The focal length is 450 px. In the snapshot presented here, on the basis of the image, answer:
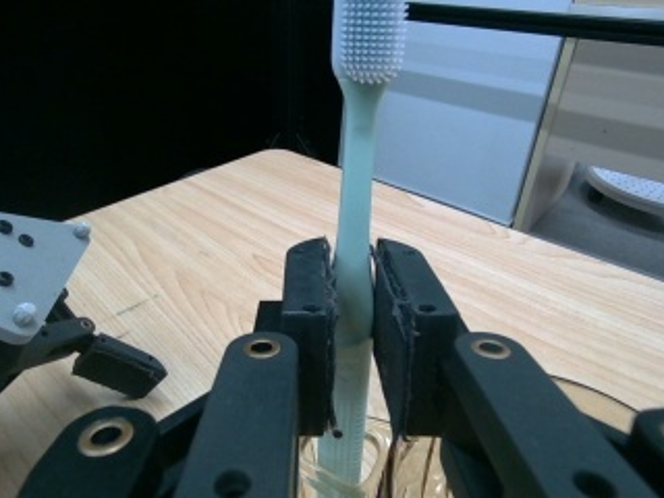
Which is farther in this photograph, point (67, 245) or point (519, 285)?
point (519, 285)

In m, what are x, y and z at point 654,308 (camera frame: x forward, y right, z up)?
(0.324, 0.226, -0.042)

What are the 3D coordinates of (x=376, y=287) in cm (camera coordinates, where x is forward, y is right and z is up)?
(9.8, 1.0, -0.8)

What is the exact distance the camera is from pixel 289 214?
0.420 m

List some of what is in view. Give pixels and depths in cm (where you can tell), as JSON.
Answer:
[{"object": "pale green toothbrush", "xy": [357, 187], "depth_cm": 9.6}, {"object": "clear amber cup", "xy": [362, 472]}]

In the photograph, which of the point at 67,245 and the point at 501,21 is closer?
the point at 67,245

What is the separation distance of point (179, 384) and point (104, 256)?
158 mm

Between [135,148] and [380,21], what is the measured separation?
1.541 meters

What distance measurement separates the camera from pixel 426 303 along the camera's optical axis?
7.8cm

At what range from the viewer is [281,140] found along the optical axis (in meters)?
1.580

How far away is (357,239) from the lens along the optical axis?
0.321 ft

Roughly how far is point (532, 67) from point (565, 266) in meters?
1.171

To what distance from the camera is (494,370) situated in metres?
0.066

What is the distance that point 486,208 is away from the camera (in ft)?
5.246

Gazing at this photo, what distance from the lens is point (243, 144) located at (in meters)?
1.800

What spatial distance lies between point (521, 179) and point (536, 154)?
0.093 meters

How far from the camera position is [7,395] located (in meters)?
0.232

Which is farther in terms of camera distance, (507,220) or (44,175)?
(507,220)
